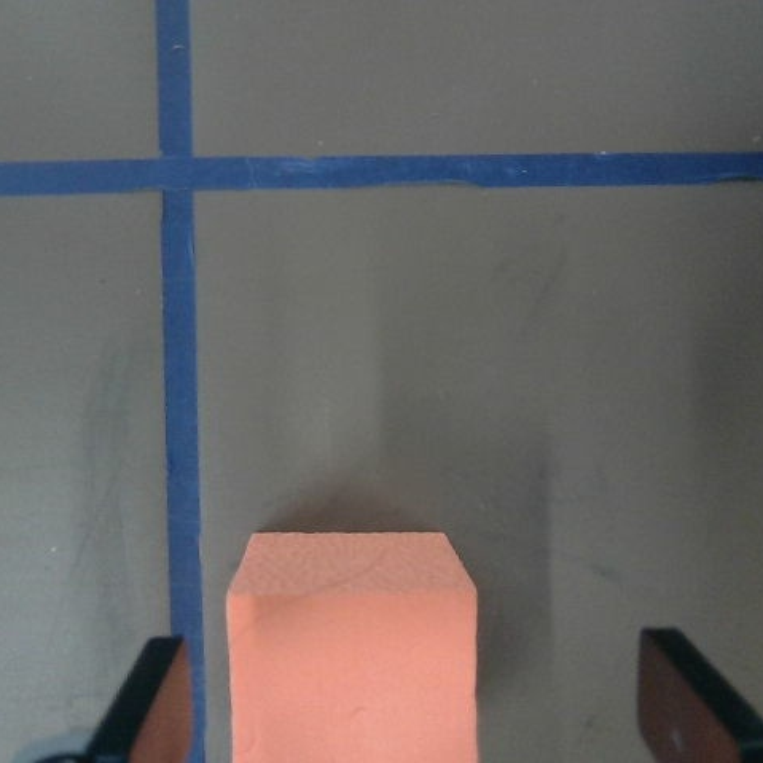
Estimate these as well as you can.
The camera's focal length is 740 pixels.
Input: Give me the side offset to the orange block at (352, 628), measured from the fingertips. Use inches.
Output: left by 0.5
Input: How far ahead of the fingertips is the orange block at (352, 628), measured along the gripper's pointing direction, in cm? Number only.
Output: 1.0
